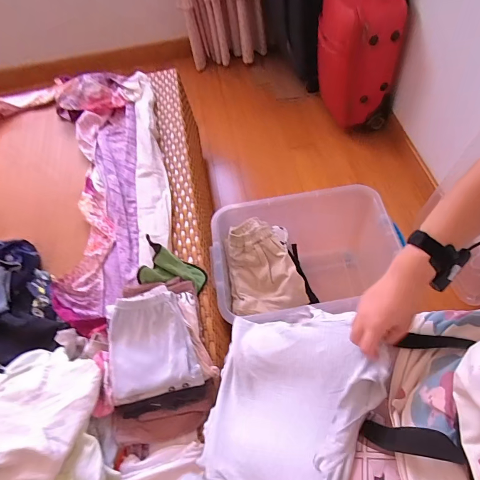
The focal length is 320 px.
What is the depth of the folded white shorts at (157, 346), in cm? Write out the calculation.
Edges: (134, 296), (160, 395)
True size ~ 20.5 cm
Size in pixels = sqrt((160 - 134)**2 + (395 - 296)**2) = 102 px
Distance from the camera = focal length * true size / size in pixels = 320 * 20.5 / 102 = 64.3 cm
